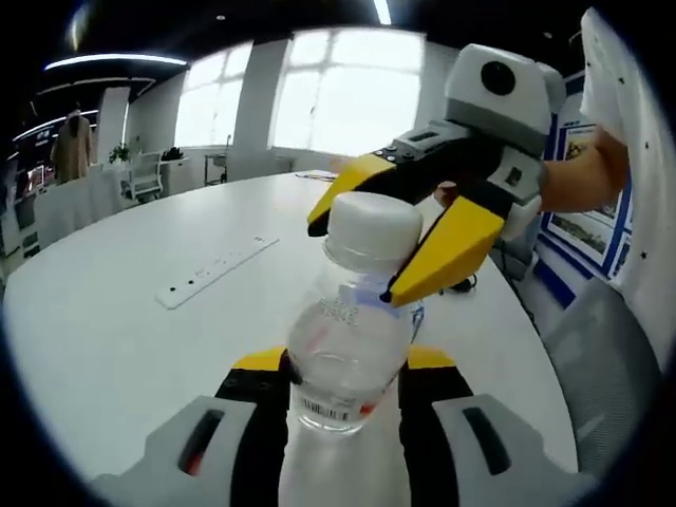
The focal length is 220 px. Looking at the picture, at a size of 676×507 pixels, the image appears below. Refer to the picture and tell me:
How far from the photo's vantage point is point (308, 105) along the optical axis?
2287 mm

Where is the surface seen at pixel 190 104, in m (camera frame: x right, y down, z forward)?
(-2.805, -2.690, 2.645)

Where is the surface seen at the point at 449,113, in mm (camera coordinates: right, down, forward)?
(74, -97, 121)

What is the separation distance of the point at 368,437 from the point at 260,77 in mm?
3474

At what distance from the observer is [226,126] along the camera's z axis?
2.673 meters

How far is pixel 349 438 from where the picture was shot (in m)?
0.139

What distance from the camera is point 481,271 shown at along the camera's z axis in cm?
49.5

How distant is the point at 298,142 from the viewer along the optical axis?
250.6 centimetres

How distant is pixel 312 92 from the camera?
2.212 metres

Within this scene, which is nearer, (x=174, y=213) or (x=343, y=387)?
(x=343, y=387)

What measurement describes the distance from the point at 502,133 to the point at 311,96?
9.373ft

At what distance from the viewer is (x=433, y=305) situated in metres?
0.340

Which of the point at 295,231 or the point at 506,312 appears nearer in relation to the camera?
the point at 506,312

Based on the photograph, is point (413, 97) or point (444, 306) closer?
point (444, 306)

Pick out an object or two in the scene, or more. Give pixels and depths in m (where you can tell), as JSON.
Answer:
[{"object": "white power strip", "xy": [217, 271], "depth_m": 0.322}, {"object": "white table", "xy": [116, 338]}, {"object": "clear plastic bottle", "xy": [349, 358]}, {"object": "white cap", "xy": [370, 225], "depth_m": 0.068}, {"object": "black cable", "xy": [456, 285]}]

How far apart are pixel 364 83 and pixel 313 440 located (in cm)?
281.8

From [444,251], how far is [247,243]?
433 mm

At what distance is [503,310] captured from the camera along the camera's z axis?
1.147 feet
